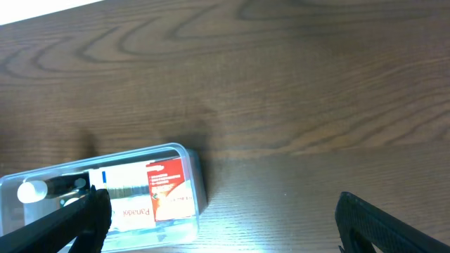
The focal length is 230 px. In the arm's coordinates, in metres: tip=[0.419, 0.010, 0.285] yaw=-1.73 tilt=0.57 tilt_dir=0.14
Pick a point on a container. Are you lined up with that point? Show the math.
Container: pixel (172, 229)
Spot straight below the gripper: (256, 165)
Error right in the image ≈ -0.124 m
Error up in the image ≈ -0.096 m
Image right, in the arm's axes = (cos(yaw), sin(yaw)) = (cos(-1.73), sin(-1.73)) = (-0.159, -0.987)
Image up, in the arm's axes = (-sin(yaw), cos(yaw)) = (0.987, -0.159)
Move = error right × image right + error up × image up = -0.124 × (-0.159, -0.987) + (-0.096) × (0.987, -0.159) = (-0.075, 0.138) m
Target = tip + move = (0.419, 0.010) + (-0.075, 0.138) = (0.344, 0.148) m
Distance to move = √((-0.075)² + 0.138²) = 0.157 m
Lined up (within 0.02 m)? 0.157 ≥ 0.02, so no
